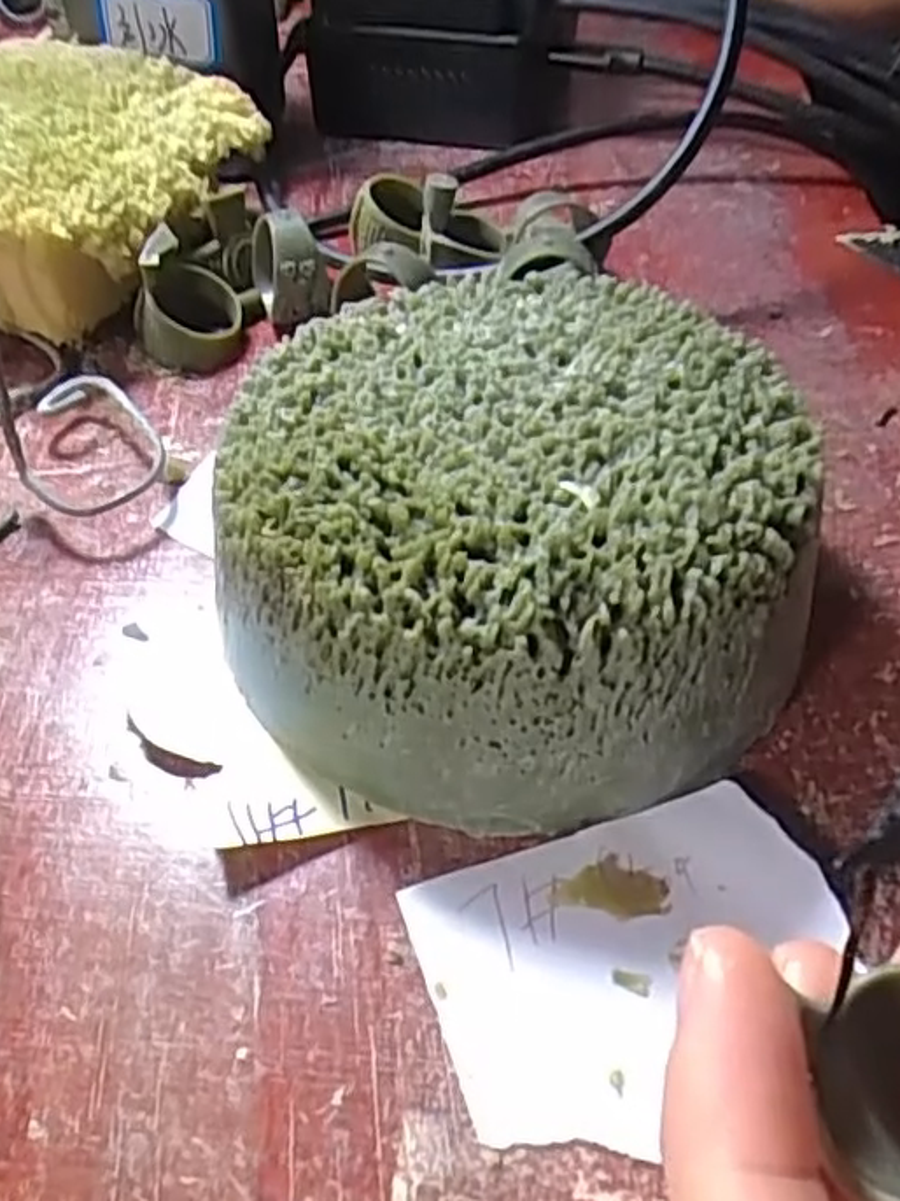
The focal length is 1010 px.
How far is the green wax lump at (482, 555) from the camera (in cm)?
18.4
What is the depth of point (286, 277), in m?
0.261
